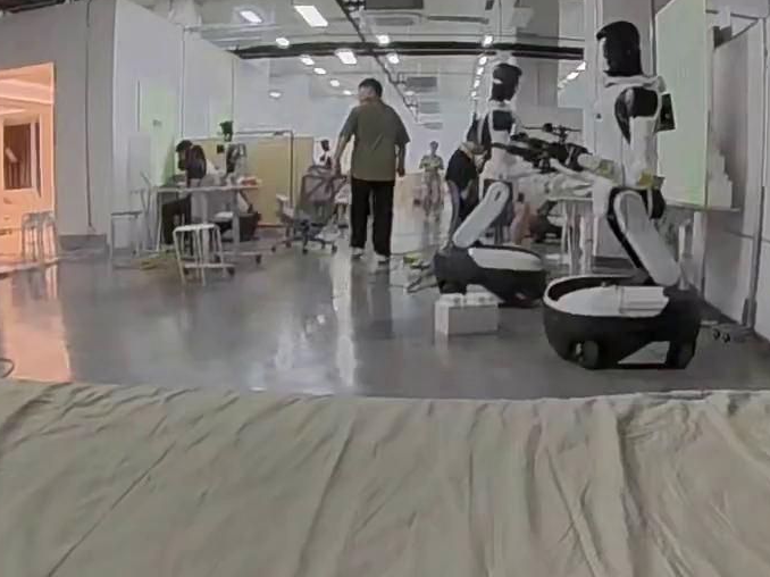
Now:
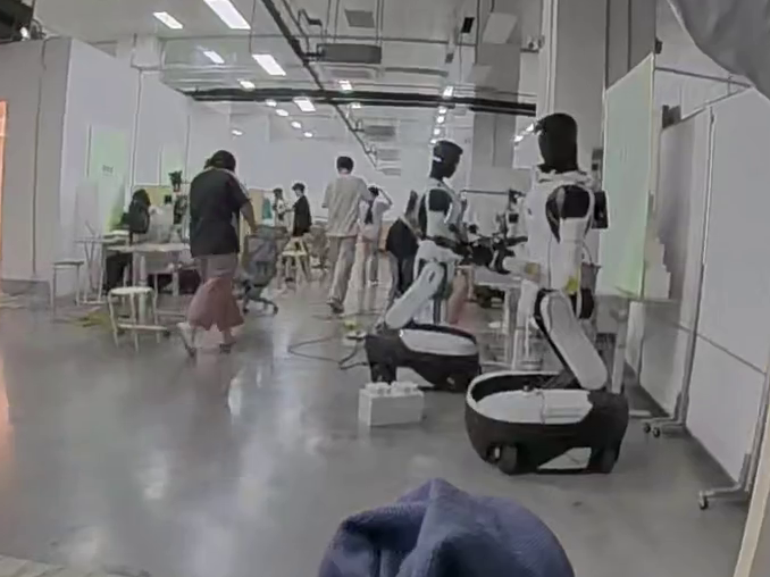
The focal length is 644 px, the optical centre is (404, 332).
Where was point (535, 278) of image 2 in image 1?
[609, 175]
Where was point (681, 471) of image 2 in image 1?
[753, 370]
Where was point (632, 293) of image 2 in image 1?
[695, 204]
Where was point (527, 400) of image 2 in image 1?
[606, 295]
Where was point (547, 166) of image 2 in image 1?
[613, 71]
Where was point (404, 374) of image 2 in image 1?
[475, 289]
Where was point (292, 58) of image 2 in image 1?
[334, 9]
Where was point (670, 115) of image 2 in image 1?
[721, 34]
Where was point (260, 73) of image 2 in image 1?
[301, 27]
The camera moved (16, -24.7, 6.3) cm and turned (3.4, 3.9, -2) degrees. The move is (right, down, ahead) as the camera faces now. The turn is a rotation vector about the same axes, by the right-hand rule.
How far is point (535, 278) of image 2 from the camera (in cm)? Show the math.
Same point in image 1: (609, 175)
Lens distortion: too large to triangulate
Depth ≈ 260.8 cm
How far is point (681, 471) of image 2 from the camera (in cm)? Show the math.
Same point in image 1: (753, 370)
Lens distortion: too large to triangulate
Depth ≈ 274.5 cm
